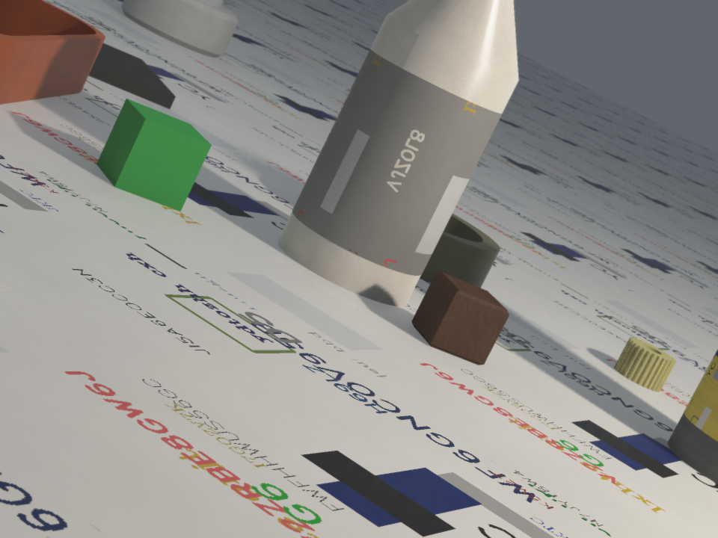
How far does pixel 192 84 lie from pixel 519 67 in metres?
3.243

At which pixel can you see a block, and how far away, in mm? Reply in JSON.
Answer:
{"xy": [460, 318], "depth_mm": 671}

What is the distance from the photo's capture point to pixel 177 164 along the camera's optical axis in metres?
0.686

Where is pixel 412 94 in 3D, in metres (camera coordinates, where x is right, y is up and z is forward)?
(0.022, 0.071, 0.686)

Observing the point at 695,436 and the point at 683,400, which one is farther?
the point at 683,400

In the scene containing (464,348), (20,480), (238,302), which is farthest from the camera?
(464,348)

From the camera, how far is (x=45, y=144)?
2.283ft

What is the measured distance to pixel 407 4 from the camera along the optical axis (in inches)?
27.70

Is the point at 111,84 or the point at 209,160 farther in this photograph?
the point at 111,84

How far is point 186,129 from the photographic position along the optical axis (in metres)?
0.696

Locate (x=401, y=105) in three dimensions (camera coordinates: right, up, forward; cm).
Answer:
(1.7, 6.7, 68.8)

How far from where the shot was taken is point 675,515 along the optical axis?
23.54 inches

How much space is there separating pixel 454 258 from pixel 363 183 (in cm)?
12.4

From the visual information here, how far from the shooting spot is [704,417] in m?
0.687

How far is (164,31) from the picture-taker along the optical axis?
1.248m

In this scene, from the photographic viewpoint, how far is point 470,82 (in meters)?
0.686

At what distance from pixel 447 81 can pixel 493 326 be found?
0.332 ft

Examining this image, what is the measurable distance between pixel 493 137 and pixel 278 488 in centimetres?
138.9
